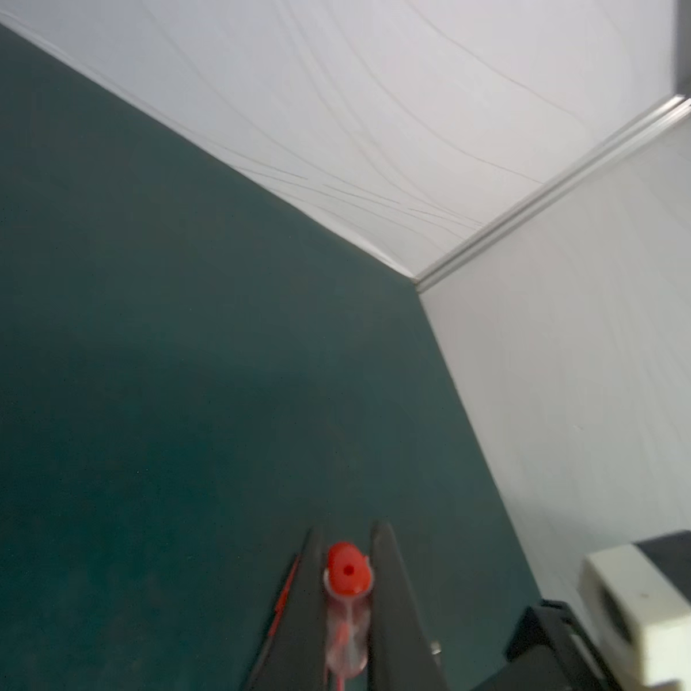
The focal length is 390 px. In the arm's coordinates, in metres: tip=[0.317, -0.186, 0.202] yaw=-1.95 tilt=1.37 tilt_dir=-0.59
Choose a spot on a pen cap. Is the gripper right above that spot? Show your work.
Pen cap: at (347, 598)
Spot straight below the gripper: (57, 656)
Error right in the image ≈ -0.012 m (measured parallel to the ground, though from here the point appears right of the landing spot)
Error up in the image ≈ -0.013 m (measured parallel to the ground, though from here the point appears above the landing spot)
Image right, in the arm's axes = (cos(yaw), sin(yaw)) = (cos(-1.95), sin(-1.95)) = (-0.370, -0.929)
Image up, in the arm's axes = (-sin(yaw), cos(yaw)) = (0.929, -0.370)
Move = error right × image right + error up × image up = -0.012 × (-0.370, -0.929) + (-0.013) × (0.929, -0.370) = (-0.008, 0.016) m
Target = tip + move = (0.317, -0.186) + (-0.008, 0.016) = (0.309, -0.170) m
Length of the move = √((-0.008)² + 0.016²) = 0.018 m
Lined up (within 0.02 m)? 0.018 < 0.02, so yes
